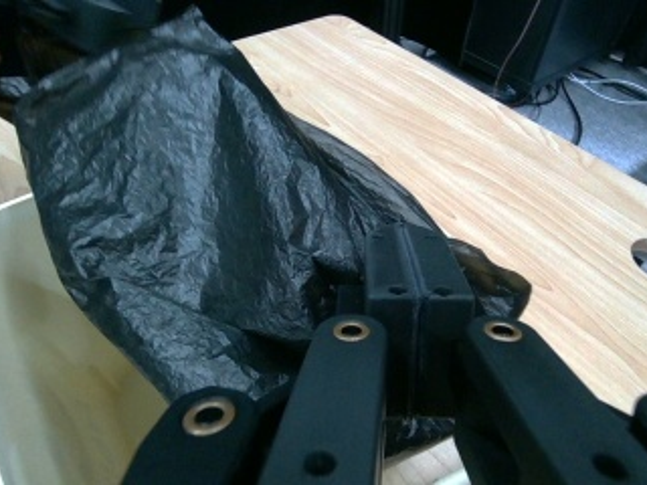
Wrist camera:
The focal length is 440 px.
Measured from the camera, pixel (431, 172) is 420 mm away.
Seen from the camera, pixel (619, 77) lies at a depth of 1743 mm.
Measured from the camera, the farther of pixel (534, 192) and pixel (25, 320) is pixel (534, 192).
